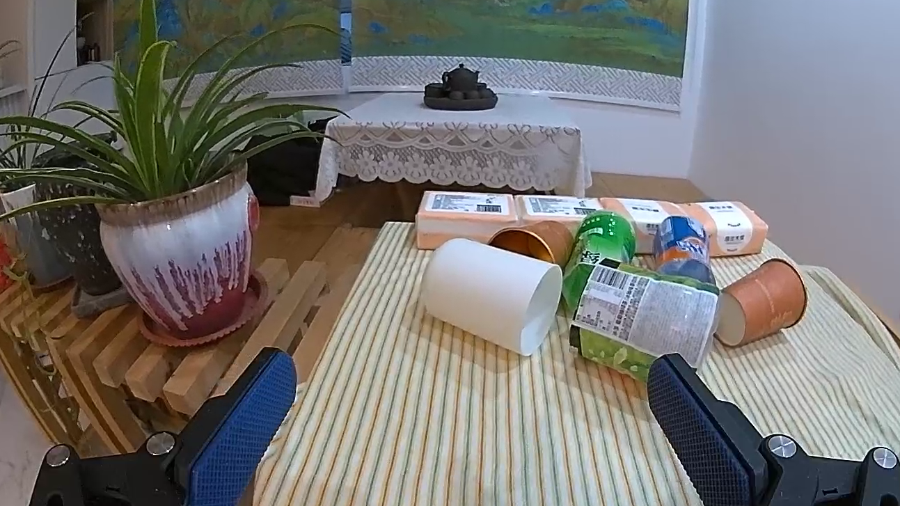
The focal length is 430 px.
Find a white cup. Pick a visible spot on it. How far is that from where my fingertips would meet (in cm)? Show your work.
Where the fingertips would meet: pixel (472, 336), depth: about 13.1 cm
White cup: pixel (490, 293), depth: about 31.5 cm
Ahead = object depth - fingertip depth = 31.5 - 13.1 = 18.4 cm
Right of the fingertips: about 1.3 cm
Down from the fingertips: about 1.6 cm
Straight-line distance = sqrt(ahead^2 + right^2 + down^2) = sqrt(18.4^2 + 1.3^2 + 1.6^2) = 18.5 cm
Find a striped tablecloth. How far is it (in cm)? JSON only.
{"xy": [471, 448], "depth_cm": 24.9}
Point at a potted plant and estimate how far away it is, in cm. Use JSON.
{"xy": [179, 253], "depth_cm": 28.4}
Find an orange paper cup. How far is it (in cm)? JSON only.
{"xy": [760, 302], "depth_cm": 31.3}
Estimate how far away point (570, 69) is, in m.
1.74
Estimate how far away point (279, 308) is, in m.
0.41
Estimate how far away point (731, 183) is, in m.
1.50
